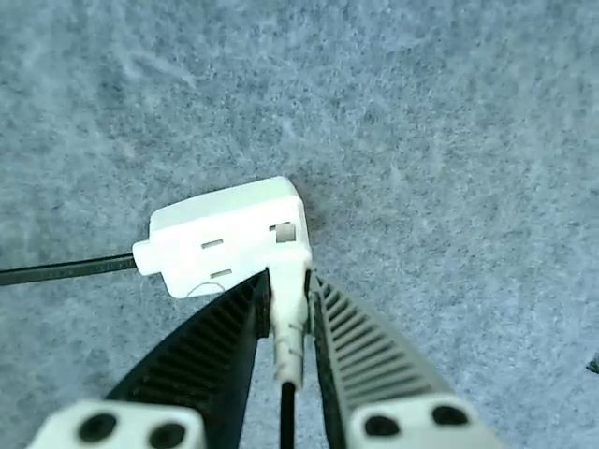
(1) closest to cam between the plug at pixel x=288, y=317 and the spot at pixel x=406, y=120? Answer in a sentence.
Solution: In the comparison between the plug at pixel x=288, y=317 and the spot at pixel x=406, y=120, the closer to the camera is the plug at pixel x=288, y=317.
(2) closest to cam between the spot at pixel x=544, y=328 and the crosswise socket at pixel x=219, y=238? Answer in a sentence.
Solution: In the comparison between the spot at pixel x=544, y=328 and the crosswise socket at pixel x=219, y=238, the closer to the camera is the crosswise socket at pixel x=219, y=238.
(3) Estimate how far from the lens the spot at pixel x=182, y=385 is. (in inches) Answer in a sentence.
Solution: The camera is separated from the spot at pixel x=182, y=385 by 3.3 in.
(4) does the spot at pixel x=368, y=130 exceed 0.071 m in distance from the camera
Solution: Yes
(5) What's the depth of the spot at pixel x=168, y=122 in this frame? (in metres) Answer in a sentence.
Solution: Seen from the camera, the spot at pixel x=168, y=122 lies at a depth of 0.131 m.
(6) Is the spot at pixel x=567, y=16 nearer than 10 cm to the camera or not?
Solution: No
